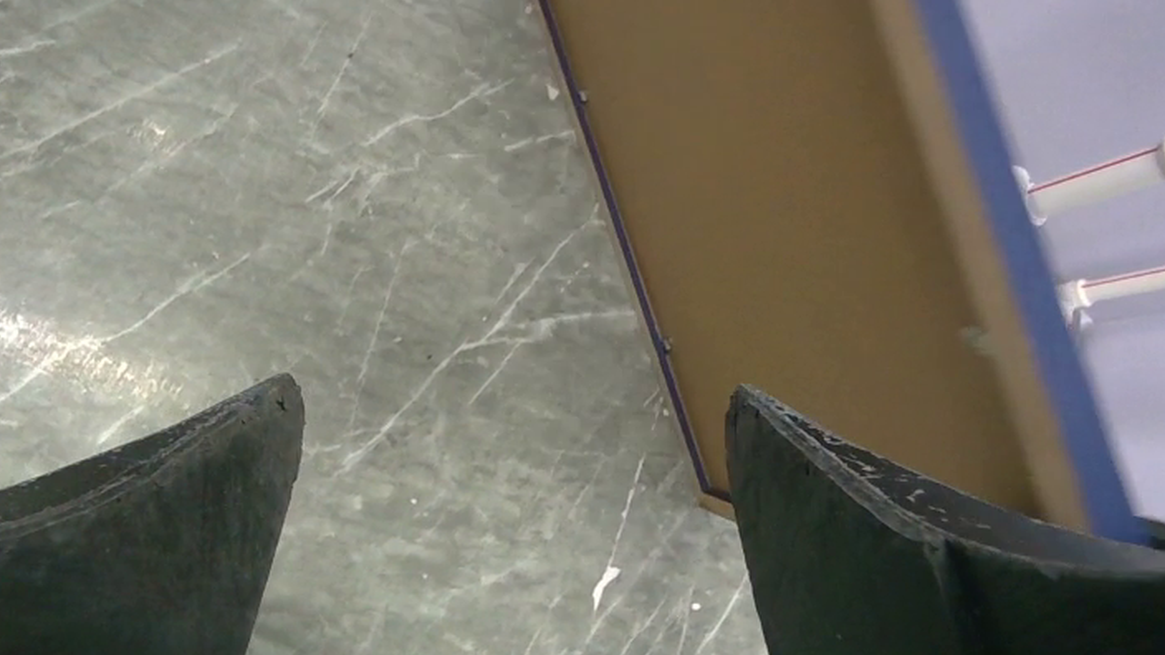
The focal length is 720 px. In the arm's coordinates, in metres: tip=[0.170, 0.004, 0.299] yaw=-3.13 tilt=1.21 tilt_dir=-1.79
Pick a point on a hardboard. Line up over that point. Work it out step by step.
Hardboard: pixel (805, 250)
Spot straight below the gripper: (256, 456)
Gap right in the picture ≈ 0.195 m
Gap up in the picture ≈ 0.092 m
Picture right, in the arm's axes = (cos(yaw), sin(yaw)) = (cos(-3.13), sin(-3.13)) = (-1.000, -0.012)
Picture up, in the arm's axes = (-sin(yaw), cos(yaw)) = (0.012, -1.000)
Move = gap right * picture right + gap up * picture up = 0.195 * (-1.000, -0.012) + 0.092 * (0.012, -1.000) = (-0.194, -0.094) m
Goal = tip + move = (0.170, 0.004) + (-0.194, -0.094) = (-0.024, -0.090) m
Length of the move = sqrt((-0.194)^2 + (-0.094)^2) = 0.216 m
Lined up before moving (within 0.02 m)? 0.216 >= 0.02, so no
